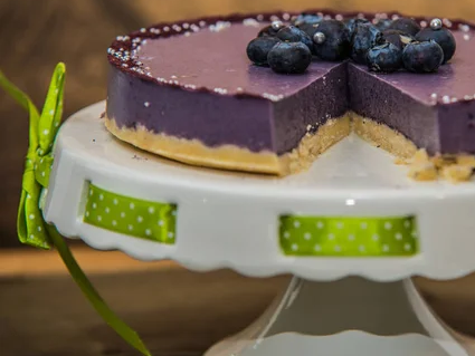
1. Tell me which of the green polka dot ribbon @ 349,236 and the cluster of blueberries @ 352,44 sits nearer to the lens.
The green polka dot ribbon
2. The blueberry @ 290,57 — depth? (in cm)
67.5 cm
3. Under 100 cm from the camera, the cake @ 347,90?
Yes
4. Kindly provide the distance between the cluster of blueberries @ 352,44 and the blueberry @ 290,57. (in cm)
4.0 cm
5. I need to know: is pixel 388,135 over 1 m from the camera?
No
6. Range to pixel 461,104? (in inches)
24.8 in
